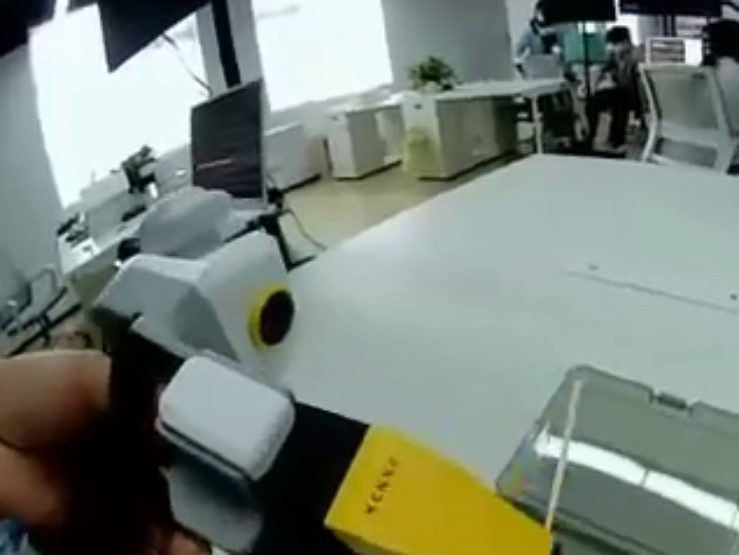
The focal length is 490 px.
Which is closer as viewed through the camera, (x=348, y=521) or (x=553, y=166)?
(x=348, y=521)

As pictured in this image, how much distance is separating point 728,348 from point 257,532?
493mm

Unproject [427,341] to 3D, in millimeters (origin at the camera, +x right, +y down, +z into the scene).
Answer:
(69, 76, 574)

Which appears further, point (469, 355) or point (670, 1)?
point (670, 1)

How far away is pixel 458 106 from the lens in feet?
13.321

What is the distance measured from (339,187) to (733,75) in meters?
3.755

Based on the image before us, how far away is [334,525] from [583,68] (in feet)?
14.048

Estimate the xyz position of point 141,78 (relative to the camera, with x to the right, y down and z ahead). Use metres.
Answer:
(-2.195, -1.833, 3.899)

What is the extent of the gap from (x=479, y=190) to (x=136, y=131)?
12.926 ft

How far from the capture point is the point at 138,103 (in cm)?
394.3

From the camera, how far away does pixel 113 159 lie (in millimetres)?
3910

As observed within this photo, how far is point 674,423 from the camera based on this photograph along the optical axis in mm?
269

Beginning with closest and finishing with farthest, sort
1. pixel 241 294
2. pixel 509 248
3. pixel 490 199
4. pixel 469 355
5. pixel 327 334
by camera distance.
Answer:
1. pixel 241 294
2. pixel 469 355
3. pixel 327 334
4. pixel 509 248
5. pixel 490 199

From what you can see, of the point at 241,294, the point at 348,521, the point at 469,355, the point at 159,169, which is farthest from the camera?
the point at 159,169

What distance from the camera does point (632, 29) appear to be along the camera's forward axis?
3.902m

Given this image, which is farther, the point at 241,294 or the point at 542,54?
the point at 542,54

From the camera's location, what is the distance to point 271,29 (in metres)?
4.582

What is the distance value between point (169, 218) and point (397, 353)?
0.410 m

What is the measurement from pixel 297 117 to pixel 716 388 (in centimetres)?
507.7

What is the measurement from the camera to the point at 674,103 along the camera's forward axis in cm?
184.3

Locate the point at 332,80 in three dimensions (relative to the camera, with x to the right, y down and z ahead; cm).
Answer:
(-51.0, -212.9, 506.1)

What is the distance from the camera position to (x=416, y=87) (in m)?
4.564

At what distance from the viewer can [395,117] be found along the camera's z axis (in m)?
4.751
